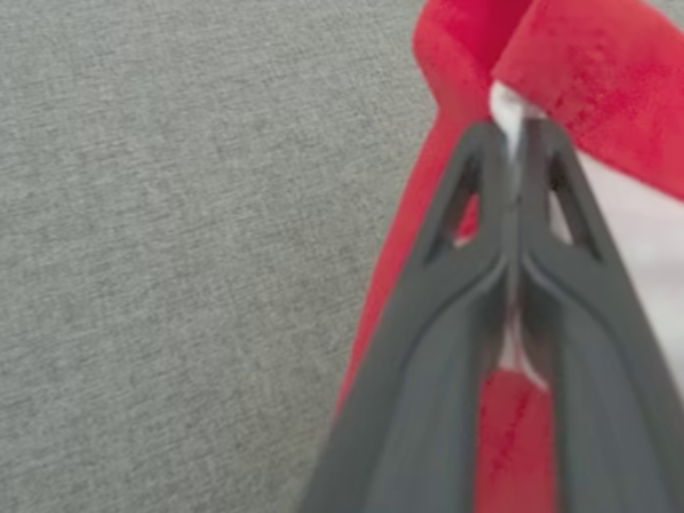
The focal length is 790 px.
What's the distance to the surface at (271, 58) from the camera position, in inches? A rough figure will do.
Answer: Seen from the camera, the surface at (271, 58) lies at a depth of 9 inches.
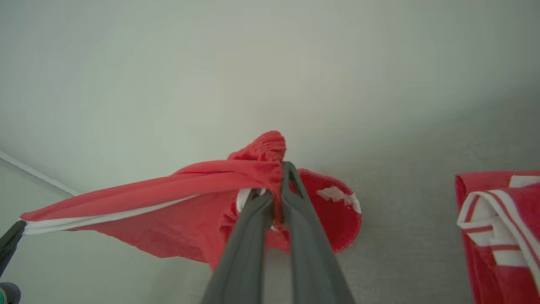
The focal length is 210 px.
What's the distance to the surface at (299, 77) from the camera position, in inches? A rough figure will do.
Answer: Seen from the camera, the surface at (299, 77) lies at a depth of 14 inches.
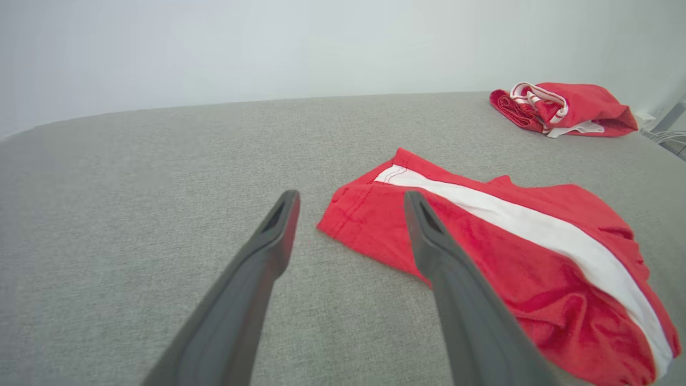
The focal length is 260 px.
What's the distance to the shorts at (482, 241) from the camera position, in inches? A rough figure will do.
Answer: Seen from the camera, the shorts at (482, 241) lies at a depth of 8 inches.
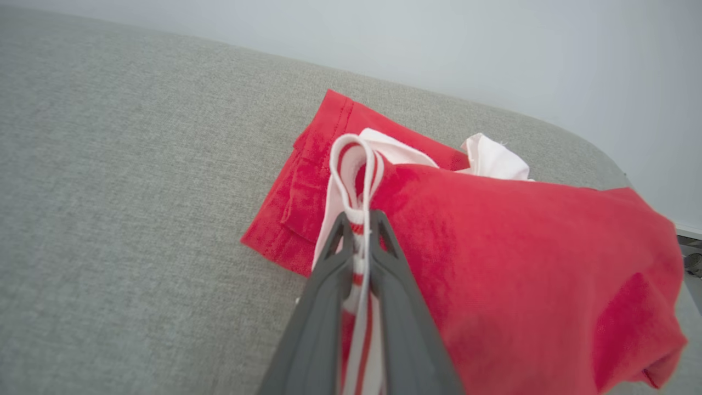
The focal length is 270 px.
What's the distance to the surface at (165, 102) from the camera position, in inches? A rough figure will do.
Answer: Seen from the camera, the surface at (165, 102) lies at a depth of 6 inches.
